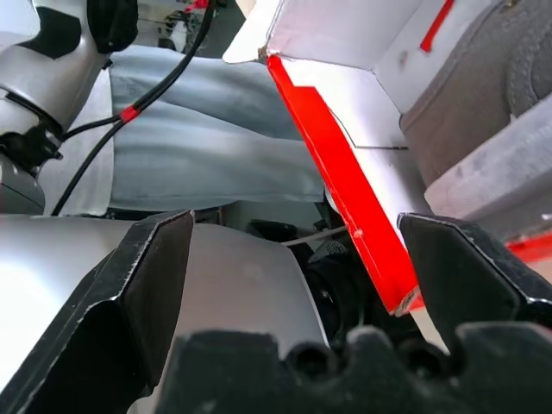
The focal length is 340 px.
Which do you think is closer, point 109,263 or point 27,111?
point 109,263

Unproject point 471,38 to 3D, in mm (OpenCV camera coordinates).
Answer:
(105, -89, 177)

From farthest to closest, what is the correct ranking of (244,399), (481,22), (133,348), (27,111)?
(27,111) → (481,22) → (133,348) → (244,399)

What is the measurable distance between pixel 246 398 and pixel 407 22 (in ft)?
1.020

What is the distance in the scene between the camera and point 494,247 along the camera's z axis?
0.230ft

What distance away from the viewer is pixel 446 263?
0.079 meters

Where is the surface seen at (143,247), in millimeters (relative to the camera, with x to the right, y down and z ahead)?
(-27, 9, 70)

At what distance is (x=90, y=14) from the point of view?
0.266m

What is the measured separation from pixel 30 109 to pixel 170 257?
9.95 inches

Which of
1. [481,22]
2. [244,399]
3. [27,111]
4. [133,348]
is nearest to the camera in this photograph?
[244,399]

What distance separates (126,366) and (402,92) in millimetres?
285

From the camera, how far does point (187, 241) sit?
0.100m

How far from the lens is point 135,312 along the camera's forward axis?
6.2cm

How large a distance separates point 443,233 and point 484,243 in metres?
0.011

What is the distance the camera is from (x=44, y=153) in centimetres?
26.9

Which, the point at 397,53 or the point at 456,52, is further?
the point at 397,53

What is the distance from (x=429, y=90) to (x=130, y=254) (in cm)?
19.8

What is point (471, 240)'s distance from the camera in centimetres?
7.2

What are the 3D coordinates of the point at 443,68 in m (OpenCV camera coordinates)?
(0.099, -0.079, 0.194)

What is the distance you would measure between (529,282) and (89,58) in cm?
32.3

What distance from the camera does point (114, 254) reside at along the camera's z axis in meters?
0.069

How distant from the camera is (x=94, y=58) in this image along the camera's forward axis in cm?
28.2

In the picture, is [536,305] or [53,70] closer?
[536,305]
